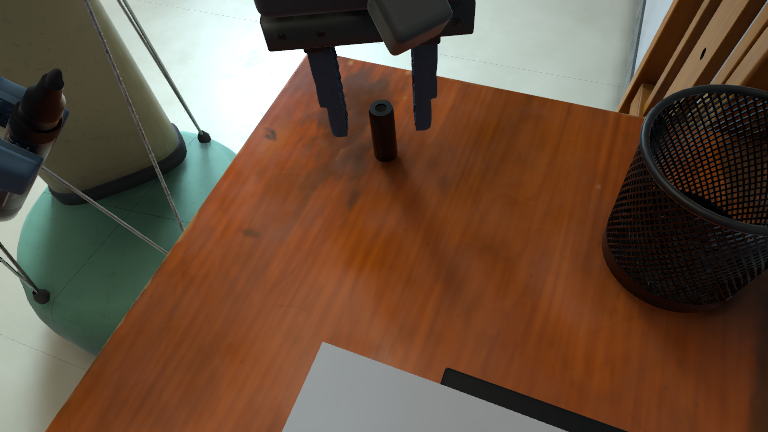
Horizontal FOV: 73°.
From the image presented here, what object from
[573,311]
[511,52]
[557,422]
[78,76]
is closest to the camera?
[557,422]

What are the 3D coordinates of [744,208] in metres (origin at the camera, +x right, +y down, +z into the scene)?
(0.215, -0.004, 0.311)

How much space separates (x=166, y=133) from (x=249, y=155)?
2.610ft

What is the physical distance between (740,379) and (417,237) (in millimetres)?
198

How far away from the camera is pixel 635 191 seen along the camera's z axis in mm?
271

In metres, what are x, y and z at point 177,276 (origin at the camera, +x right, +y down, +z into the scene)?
(-0.137, 0.040, 0.347)

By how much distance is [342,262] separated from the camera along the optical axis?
0.34 m

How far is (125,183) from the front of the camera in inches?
43.90

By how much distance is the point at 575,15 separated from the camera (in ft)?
5.54

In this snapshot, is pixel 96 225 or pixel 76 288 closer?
pixel 76 288

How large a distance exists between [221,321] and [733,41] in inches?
18.95

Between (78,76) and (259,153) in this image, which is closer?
(259,153)

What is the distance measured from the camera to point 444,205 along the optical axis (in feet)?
1.19

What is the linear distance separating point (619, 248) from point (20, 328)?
52.90 inches

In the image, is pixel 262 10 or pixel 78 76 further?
pixel 78 76

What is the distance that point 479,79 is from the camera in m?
1.56

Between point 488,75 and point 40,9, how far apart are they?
1.14 meters

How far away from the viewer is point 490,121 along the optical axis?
1.323 feet

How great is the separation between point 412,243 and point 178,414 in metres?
0.17

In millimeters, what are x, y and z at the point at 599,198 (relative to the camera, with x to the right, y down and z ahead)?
(147, -12, 356)

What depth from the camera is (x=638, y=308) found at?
0.31m

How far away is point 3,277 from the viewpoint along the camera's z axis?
129.2 cm

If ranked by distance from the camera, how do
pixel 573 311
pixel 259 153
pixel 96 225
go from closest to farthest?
pixel 573 311 → pixel 259 153 → pixel 96 225
